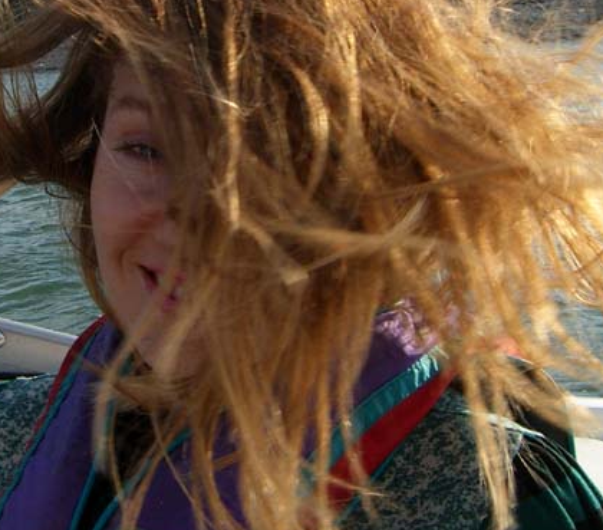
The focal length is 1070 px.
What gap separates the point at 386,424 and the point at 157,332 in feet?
0.68

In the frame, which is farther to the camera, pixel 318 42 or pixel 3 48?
pixel 3 48

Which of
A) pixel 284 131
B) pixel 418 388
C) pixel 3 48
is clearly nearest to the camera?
pixel 284 131

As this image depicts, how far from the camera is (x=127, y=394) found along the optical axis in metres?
0.95

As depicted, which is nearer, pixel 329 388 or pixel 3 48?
pixel 329 388

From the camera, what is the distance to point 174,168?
0.80 metres

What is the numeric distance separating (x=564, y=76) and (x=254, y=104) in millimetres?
257

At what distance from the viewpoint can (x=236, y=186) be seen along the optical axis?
74 cm

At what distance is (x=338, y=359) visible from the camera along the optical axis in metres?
0.81

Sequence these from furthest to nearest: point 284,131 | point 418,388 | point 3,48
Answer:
point 3,48, point 418,388, point 284,131

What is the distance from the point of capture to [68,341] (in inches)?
72.5

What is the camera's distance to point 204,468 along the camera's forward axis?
84 cm

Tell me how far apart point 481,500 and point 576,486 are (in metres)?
0.08

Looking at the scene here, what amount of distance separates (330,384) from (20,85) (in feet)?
1.79

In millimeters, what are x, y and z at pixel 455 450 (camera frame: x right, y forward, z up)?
(129, 906, -154)

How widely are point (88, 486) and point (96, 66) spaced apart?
16.3 inches

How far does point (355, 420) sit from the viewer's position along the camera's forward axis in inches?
34.8

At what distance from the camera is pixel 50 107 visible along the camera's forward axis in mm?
1176

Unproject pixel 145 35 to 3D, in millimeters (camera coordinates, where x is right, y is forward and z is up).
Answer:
(-122, 830, 180)

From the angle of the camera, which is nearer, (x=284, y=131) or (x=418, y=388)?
(x=284, y=131)

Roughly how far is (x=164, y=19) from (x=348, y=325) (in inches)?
11.1

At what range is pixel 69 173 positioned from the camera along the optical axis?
1.25m

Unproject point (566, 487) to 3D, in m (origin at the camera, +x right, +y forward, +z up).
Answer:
(0.22, 0.89, -0.18)
